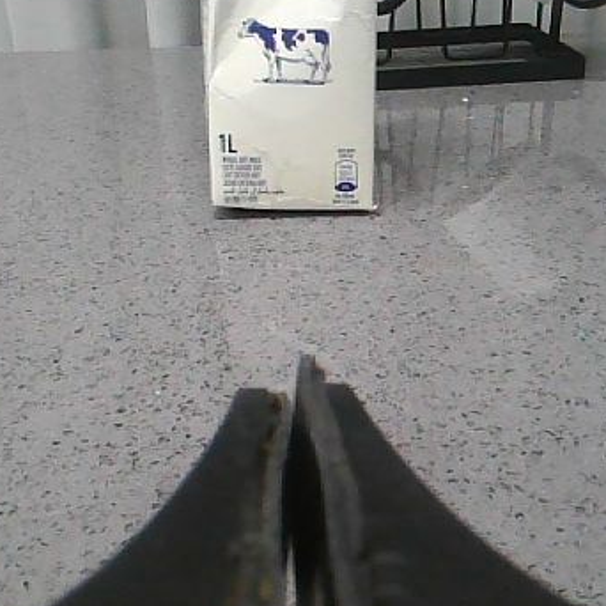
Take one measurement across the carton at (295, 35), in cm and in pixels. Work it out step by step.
Real span ~ 7.2 cm
Edge pixels: (202, 35), (374, 35)
Apparent span = 374 - 202 = 172 px
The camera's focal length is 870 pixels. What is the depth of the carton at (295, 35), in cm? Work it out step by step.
Distance = focal length * real span / apparent span = 870 * 7.2 / 172 = 36.4 cm
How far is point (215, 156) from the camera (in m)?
0.385
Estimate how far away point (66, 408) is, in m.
0.268
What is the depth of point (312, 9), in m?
0.356
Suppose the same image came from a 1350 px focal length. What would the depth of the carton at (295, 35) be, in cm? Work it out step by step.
Distance = focal length * real span / apparent span = 1350 * 7.2 / 172 = 56.5 cm
